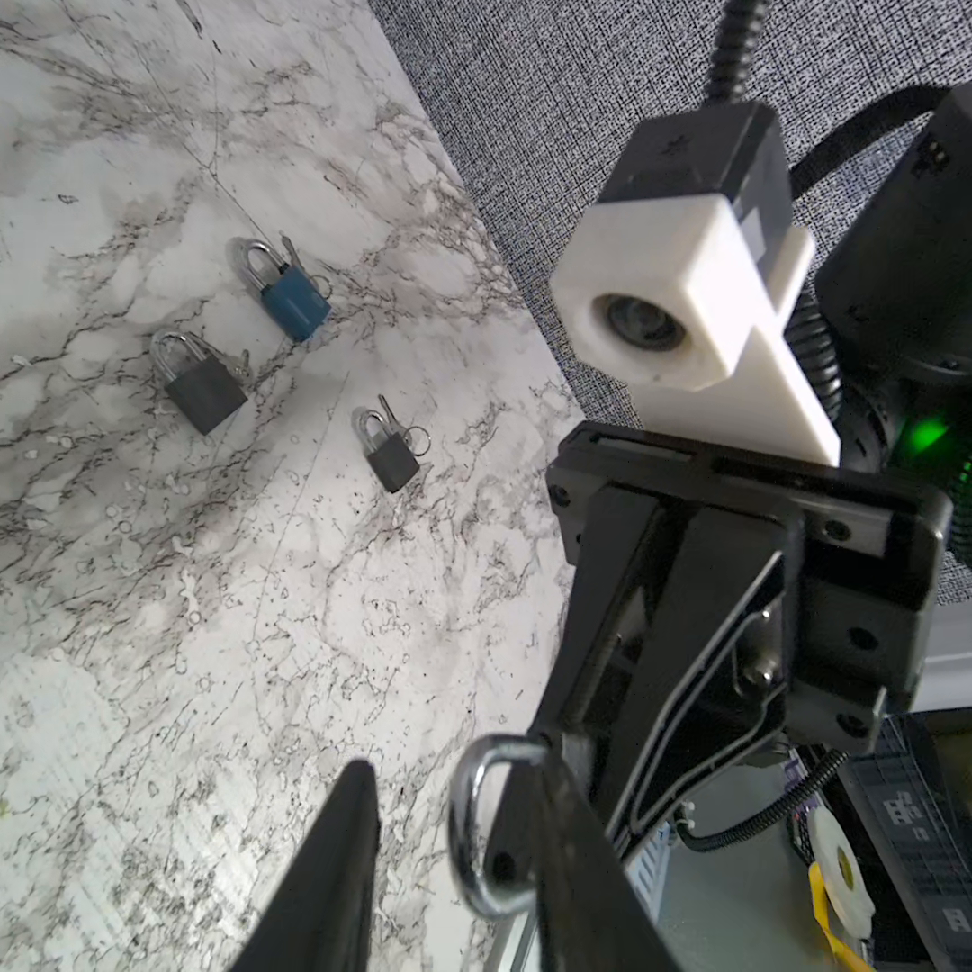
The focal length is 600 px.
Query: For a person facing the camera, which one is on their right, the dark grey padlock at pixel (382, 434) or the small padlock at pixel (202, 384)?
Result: the small padlock
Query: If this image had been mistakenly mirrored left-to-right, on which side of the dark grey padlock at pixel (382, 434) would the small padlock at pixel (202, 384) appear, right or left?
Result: right
